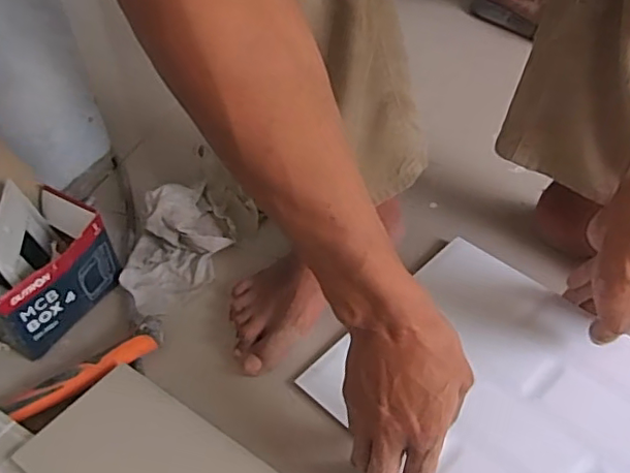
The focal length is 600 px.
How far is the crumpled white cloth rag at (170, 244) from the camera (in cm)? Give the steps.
Edges: (120, 285), (217, 206)
True size ~ 13.8 cm
Size in the image = sqrt((217 - 120)**2 + (285 - 206)**2) = 125 px
Distance = focal length * true size / size in the image = 600 * 13.8 / 125 = 66.2 cm
